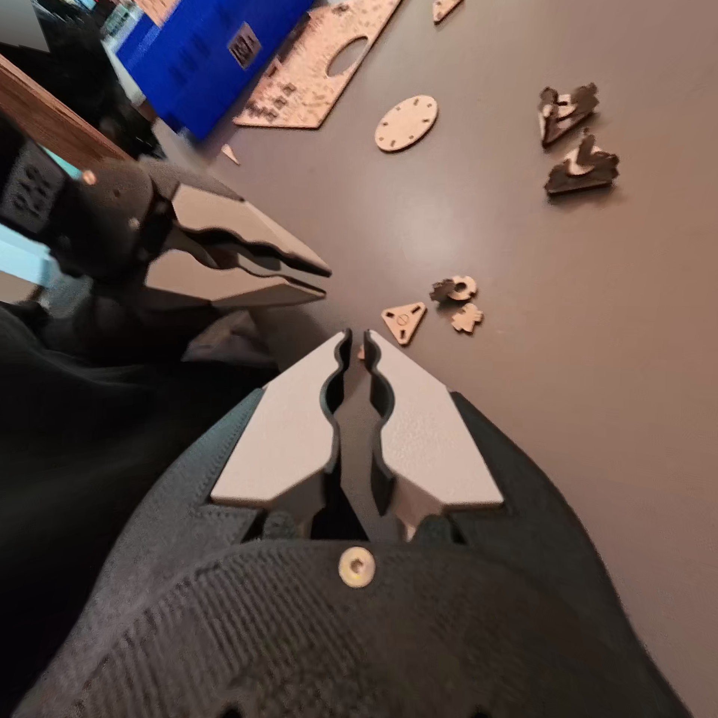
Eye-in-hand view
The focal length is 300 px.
Comparing the surface at (505, 293) and the surface at (356, 248), the more distant object is the surface at (356, 248).
Of the surface at (711, 163) and the surface at (670, 558), the one sitting further away is the surface at (711, 163).
The direct distance between the surface at (505, 293) and the triangle located at (404, 320) works out to 5.9 centimeters.
The vector from the surface at (356, 248) to the surface at (545, 196) has a length of 12.6 centimeters.
